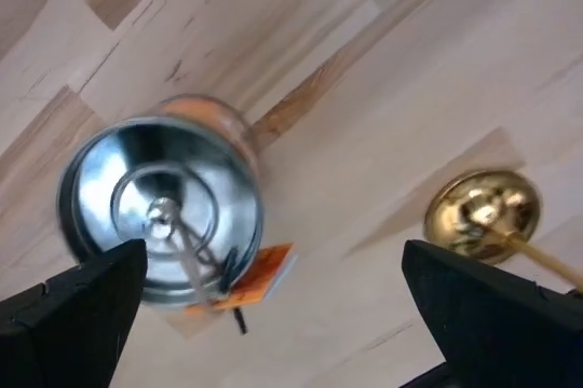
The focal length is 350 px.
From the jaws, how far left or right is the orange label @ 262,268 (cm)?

0.2 centimeters left

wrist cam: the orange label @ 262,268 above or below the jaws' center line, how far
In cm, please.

2.1 centimeters down

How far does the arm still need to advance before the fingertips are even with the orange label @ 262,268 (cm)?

2.7 centimeters

